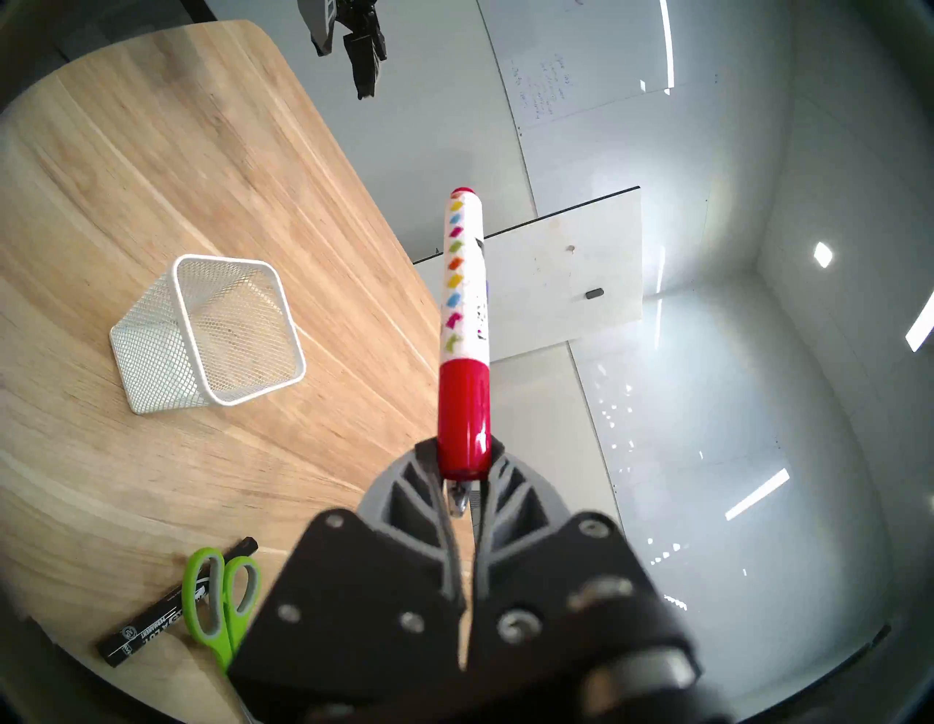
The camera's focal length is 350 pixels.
- Would you mind estimating how wide the marker at <465, 328> is?
- 1.7 cm.
- Compare the scissors at <225, 632> with the marker at <465, 328>: which one is closer to the camera?
1. the marker
2. the scissors
- 1.
